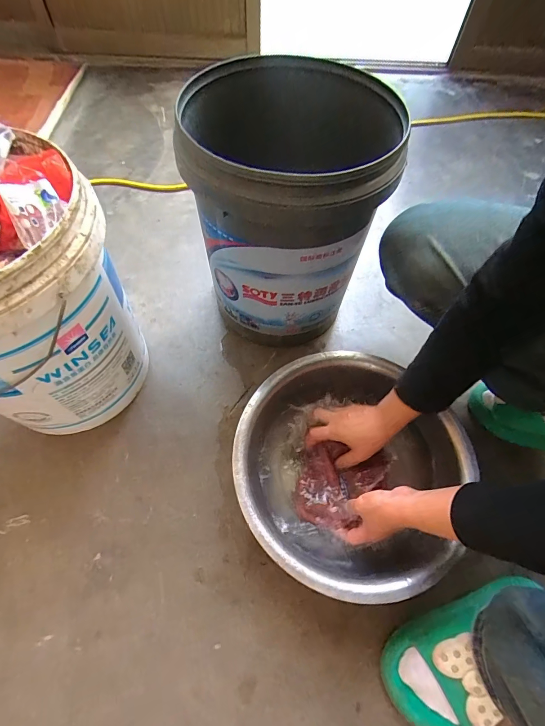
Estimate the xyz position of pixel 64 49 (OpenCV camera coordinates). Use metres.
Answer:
(-0.743, -1.122, 1.241)

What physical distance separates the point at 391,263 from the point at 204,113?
1.179ft

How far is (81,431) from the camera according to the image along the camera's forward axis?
2.005ft

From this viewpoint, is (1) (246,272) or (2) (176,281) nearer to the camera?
(1) (246,272)

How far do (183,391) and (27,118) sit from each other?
1.260 metres

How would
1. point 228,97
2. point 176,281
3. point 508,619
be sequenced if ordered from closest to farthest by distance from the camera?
point 508,619, point 228,97, point 176,281

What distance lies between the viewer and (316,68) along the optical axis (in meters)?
0.545

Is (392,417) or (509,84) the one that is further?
(509,84)

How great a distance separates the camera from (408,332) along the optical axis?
2.471 feet

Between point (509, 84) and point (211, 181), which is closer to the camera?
point (211, 181)

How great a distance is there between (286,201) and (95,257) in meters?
0.232

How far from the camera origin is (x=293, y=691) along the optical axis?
45.0 centimetres

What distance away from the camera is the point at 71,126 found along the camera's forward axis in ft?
3.454

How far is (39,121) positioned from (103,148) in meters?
0.417

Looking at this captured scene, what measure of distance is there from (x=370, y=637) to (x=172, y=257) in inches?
32.49

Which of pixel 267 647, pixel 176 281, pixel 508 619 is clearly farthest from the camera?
pixel 176 281

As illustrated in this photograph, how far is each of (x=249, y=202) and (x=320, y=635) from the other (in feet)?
1.895

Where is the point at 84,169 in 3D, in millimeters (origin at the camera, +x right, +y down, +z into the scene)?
(-534, -550, 987)

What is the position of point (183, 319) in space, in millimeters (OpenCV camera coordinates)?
(-192, -95, 749)

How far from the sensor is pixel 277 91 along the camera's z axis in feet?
1.815

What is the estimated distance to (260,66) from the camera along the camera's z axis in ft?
1.692

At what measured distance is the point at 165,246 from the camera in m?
0.863

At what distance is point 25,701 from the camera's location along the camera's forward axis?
17.26 inches
